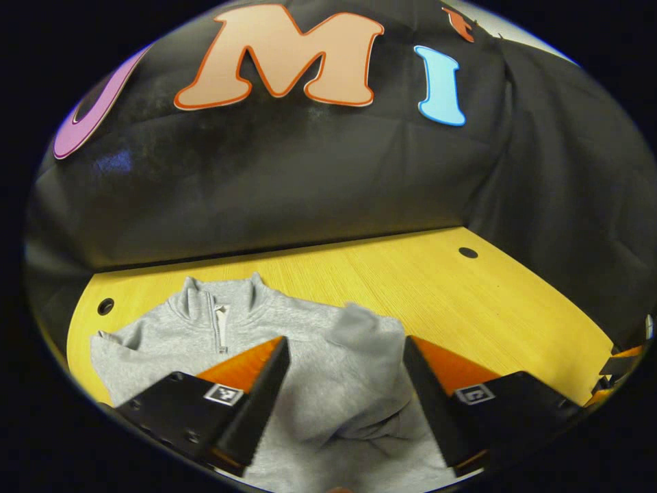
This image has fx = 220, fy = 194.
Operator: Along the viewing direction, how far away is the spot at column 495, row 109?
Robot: 36.0cm
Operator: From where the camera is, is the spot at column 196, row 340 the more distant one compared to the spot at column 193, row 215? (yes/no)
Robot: No
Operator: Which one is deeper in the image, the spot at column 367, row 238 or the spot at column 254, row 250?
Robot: The spot at column 367, row 238
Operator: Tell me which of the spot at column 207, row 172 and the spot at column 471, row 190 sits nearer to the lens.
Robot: The spot at column 207, row 172
